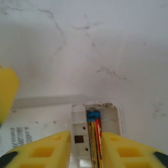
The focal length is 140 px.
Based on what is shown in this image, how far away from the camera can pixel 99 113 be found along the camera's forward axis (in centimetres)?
11.2

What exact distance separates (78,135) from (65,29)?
94 mm

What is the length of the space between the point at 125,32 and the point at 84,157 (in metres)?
0.11

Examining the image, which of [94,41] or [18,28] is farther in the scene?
[18,28]

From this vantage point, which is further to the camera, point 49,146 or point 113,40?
point 113,40

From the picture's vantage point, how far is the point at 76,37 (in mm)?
121

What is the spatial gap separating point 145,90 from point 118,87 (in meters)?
0.02

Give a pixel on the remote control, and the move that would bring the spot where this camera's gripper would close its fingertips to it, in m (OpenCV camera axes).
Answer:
(36,129), offset (-0.046, 0.006, 0.036)

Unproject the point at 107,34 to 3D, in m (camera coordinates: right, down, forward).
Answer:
(0.019, -0.041, 0.113)

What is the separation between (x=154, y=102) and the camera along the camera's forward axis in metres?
0.10

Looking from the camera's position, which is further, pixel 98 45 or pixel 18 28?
pixel 18 28

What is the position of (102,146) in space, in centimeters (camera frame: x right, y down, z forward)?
(1.2, 4.0, 8.7)

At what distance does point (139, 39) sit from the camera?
10.6cm

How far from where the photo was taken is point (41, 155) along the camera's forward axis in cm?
7.2

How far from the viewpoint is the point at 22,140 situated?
0.13m

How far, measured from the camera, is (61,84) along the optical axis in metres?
0.12

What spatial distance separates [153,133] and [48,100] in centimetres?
9.1

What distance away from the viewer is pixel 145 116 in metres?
0.10
